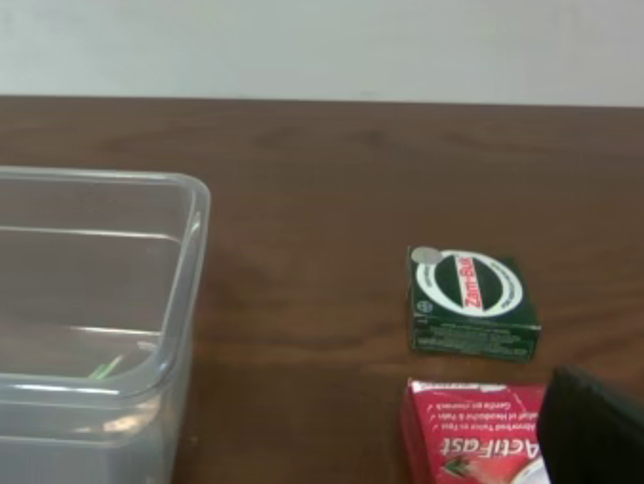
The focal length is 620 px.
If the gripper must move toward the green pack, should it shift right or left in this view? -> Right
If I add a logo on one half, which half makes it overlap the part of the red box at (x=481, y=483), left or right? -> Right
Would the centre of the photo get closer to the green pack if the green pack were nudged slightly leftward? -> Yes
